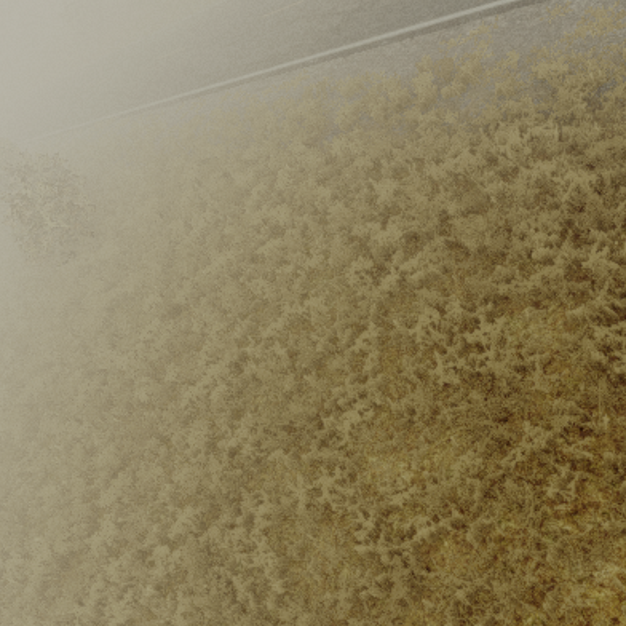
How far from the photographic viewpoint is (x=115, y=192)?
17.8 m

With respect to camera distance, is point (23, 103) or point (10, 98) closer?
point (23, 103)

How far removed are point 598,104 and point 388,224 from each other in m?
4.07

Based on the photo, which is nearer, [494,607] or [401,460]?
[494,607]

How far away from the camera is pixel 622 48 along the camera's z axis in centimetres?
931

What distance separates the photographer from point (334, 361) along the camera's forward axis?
8.50 meters

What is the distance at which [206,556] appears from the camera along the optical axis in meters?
8.16

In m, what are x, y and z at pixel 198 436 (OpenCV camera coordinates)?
(-2.15, 2.28, 9.50)

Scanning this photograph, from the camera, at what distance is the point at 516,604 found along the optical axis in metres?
5.98

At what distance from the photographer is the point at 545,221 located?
798 cm

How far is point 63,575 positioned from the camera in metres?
9.80

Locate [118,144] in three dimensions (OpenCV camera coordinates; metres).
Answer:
(-8.43, -7.31, 21.30)

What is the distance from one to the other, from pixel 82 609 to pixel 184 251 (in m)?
7.88

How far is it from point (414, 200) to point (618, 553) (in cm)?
591

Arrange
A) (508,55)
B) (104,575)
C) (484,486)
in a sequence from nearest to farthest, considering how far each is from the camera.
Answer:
(484,486) < (104,575) < (508,55)

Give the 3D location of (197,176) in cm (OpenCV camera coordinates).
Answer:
(-360, -422, 1535)

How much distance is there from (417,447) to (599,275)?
11.4 feet

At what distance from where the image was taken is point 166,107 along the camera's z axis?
20462 millimetres

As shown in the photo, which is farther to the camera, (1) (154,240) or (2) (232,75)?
(2) (232,75)

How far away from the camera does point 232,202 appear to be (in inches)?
533

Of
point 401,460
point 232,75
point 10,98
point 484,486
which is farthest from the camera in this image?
point 10,98

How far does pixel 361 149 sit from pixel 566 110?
414cm

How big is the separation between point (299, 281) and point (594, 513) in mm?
6201
